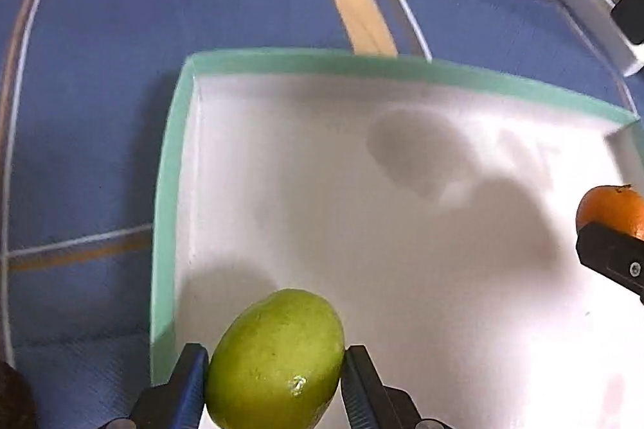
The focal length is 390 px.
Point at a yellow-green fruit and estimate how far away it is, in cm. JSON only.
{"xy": [272, 379], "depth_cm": 9.6}
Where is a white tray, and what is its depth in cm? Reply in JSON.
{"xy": [418, 193], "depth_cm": 16.9}
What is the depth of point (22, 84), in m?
0.180
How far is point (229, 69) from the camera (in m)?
0.158
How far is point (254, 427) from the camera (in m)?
0.095
